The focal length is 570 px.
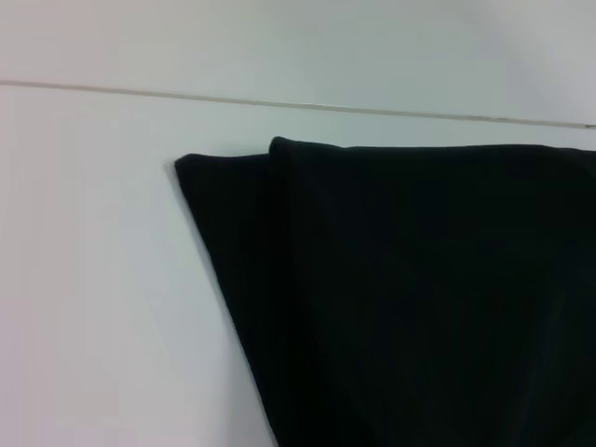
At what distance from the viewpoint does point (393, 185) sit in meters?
0.318

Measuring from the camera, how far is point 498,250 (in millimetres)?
310

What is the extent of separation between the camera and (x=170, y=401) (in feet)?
0.687

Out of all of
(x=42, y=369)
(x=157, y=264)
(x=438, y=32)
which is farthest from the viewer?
(x=438, y=32)

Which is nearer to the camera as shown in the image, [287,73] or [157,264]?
[157,264]

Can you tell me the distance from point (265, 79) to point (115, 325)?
0.191 m

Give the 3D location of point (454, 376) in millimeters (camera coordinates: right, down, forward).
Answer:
(70, 65, 246)

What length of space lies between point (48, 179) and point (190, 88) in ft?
0.334

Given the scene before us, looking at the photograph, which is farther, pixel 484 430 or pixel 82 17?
pixel 82 17

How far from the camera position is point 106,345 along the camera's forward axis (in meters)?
0.214

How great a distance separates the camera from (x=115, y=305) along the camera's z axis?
22.5 centimetres

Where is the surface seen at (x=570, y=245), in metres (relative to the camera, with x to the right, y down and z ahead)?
(0.165, 0.011, 0.340)

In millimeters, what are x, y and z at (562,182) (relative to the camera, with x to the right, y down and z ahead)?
(179, -29, 377)

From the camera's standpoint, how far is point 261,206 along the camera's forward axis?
273 mm

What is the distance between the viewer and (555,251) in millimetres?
329

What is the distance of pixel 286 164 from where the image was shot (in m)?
0.287

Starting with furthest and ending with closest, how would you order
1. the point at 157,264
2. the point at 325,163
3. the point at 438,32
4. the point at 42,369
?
the point at 438,32, the point at 325,163, the point at 157,264, the point at 42,369

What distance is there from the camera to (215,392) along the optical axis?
21.7 centimetres

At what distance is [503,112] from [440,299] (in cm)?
22.6

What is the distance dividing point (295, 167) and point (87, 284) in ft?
0.376

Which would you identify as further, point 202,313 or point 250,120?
point 250,120

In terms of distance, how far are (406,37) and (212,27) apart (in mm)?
170

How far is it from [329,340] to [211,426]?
0.183 feet
